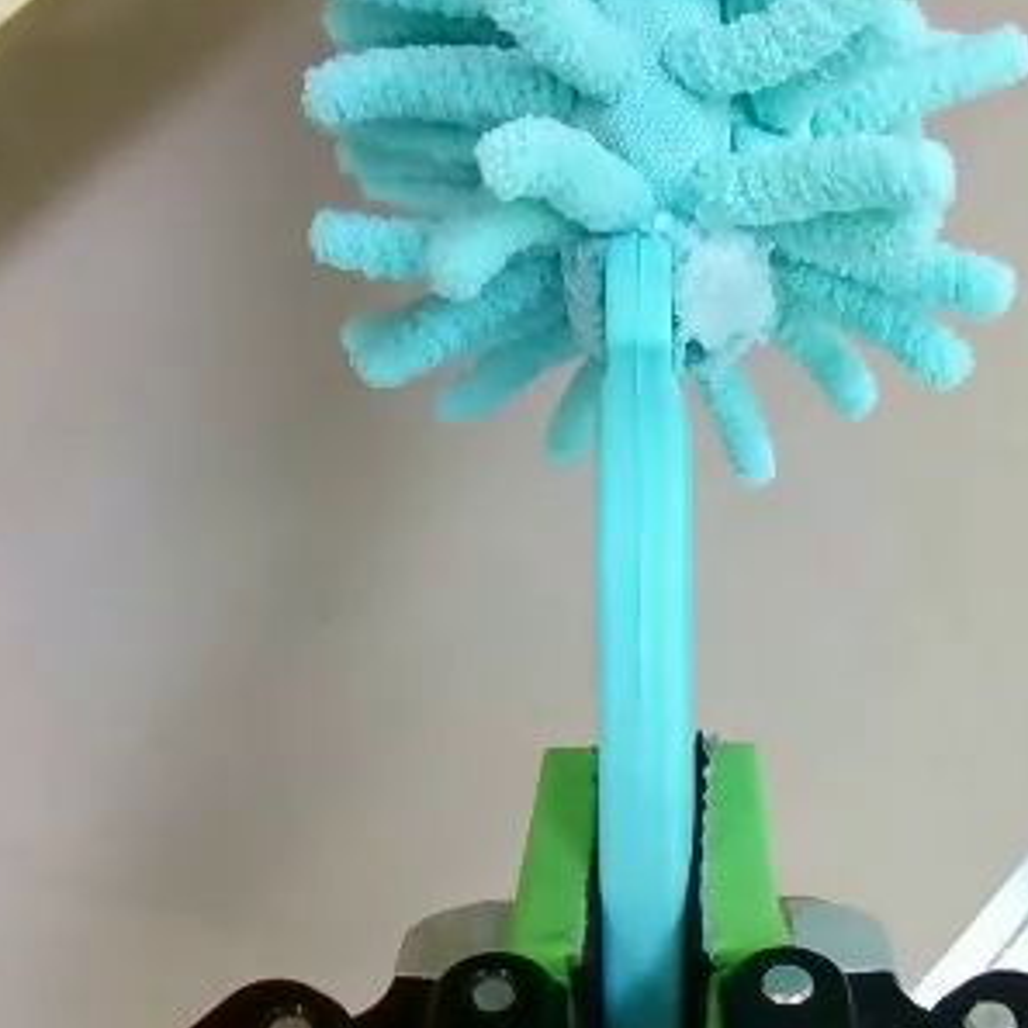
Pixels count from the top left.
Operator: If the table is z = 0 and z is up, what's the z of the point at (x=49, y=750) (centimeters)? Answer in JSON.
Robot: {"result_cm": 0.0}
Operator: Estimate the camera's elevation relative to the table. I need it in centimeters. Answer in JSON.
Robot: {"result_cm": 37.1}
